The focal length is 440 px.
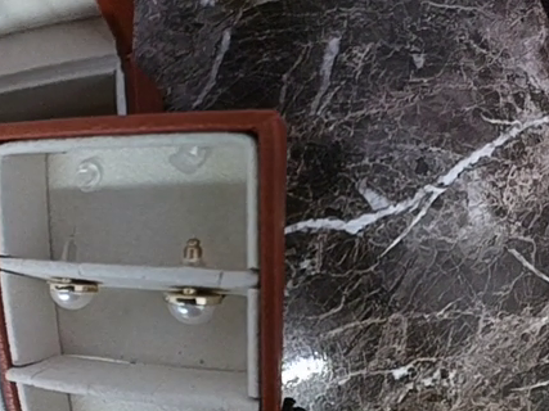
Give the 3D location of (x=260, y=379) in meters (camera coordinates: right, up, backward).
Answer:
(-0.002, -0.031, -0.074)

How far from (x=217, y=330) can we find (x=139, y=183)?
1.34 inches

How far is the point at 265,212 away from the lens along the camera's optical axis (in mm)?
69

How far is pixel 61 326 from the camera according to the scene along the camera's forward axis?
0.093 m

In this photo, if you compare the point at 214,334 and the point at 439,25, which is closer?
the point at 214,334

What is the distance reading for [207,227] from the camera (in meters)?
0.085

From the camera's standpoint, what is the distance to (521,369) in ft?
0.735

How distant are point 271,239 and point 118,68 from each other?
0.340 feet

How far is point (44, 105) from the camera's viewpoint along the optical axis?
0.483 ft

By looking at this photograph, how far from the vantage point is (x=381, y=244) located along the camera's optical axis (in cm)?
21.3

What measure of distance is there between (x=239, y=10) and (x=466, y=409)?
0.251 m

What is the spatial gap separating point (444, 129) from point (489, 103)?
0.033 m

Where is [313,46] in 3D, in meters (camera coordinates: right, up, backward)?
(0.019, 0.078, -0.207)

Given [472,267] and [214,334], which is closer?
[214,334]

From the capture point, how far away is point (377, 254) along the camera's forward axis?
213mm

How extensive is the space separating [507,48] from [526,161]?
6.5 centimetres

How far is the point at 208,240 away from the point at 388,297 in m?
0.153

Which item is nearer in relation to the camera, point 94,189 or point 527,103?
point 94,189

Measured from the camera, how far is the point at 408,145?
21.2 cm

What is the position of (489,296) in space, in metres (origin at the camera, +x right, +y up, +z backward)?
(0.118, -0.050, -0.220)

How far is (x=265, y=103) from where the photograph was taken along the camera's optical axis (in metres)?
0.206
